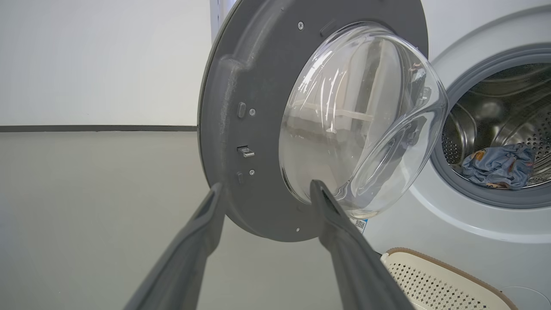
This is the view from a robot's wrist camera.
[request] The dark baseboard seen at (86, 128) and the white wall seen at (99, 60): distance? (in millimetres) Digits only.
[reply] 517
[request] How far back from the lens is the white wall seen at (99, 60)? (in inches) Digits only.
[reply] 51.6
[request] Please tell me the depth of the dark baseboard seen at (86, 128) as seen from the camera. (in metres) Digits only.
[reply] 1.483
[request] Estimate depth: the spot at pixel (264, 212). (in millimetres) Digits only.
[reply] 263
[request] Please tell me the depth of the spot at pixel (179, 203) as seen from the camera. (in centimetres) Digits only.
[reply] 83.6
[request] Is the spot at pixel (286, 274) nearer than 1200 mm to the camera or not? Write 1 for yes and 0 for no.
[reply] 1
